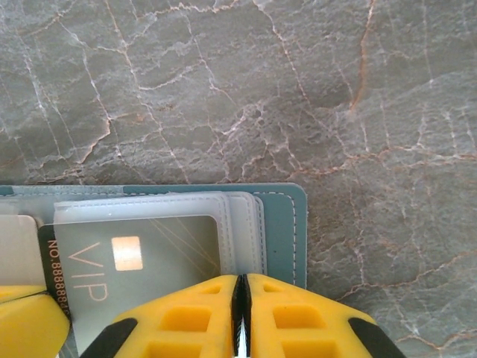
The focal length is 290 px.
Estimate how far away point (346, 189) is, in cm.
8.6
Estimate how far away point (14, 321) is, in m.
0.077
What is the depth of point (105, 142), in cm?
9.7
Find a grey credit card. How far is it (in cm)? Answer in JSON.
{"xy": [121, 264], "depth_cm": 9.1}
